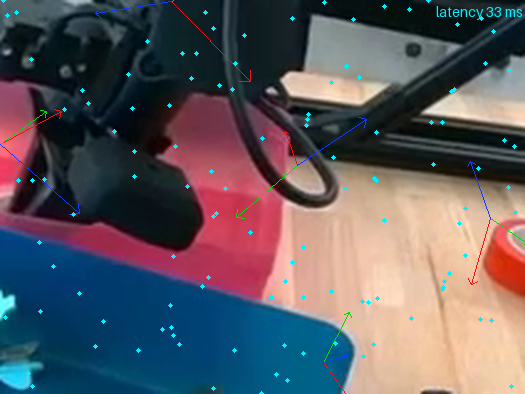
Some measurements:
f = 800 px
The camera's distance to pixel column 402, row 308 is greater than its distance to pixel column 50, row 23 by 11.9 centimetres.
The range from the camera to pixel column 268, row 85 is 34.7 centimetres.
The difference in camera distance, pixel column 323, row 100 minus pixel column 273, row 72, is 40.0 centimetres.
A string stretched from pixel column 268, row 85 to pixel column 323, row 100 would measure 40.5 centimetres.
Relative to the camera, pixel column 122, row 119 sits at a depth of 39.4 centimetres.
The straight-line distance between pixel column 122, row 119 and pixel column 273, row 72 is 8.8 centimetres.
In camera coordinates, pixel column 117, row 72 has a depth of 38.7 centimetres.
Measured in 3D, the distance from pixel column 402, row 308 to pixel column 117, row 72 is 23.4 centimetres.
